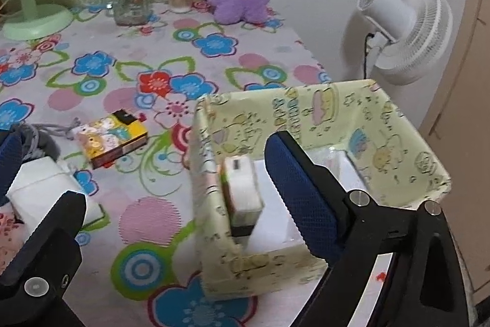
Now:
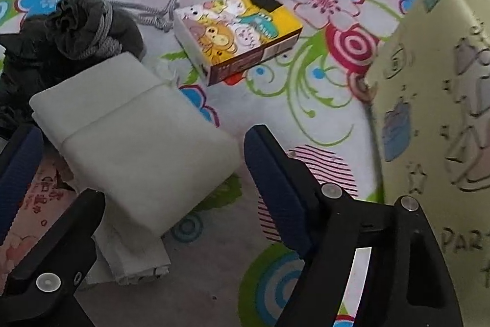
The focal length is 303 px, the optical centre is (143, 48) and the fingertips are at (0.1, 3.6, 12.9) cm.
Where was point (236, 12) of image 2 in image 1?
[108, 126]
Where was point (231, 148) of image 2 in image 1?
[103, 202]
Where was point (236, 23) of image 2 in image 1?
[106, 134]
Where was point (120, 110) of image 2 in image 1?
[42, 182]
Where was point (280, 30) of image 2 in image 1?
[131, 135]
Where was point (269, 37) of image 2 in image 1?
[124, 140]
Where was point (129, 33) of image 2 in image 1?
[48, 145]
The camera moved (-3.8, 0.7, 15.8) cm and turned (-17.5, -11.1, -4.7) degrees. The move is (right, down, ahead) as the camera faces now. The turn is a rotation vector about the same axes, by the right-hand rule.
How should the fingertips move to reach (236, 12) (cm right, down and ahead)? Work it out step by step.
Match in image 1: (108, 126)
Lens distortion: too large to triangulate
Depth by eye ≈ 19.4 cm
Right of the camera ≈ 6.2 cm
Down from the camera ≈ -2.4 cm
From the fingertips = (right, down, depth) − fingertips = (6.2, -2.4, 19.4) − (0.1, 3.6, 12.9) = (6.1, -6.0, 6.5) cm
Would the fingertips close on that exact spot? no
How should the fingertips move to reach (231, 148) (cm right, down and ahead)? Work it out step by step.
Match in image 1: (103, 202)
Lens distortion: too large to triangulate
Depth by eye ≈ 12.9 cm
Right of the camera ≈ 4.0 cm
Down from the camera ≈ 4.6 cm
From the fingertips = (right, down, depth) − fingertips = (4.0, 4.6, 12.9) − (0.1, 3.6, 12.9) = (3.9, 1.0, 0.0) cm
Would the fingertips close on that exact spot? maybe
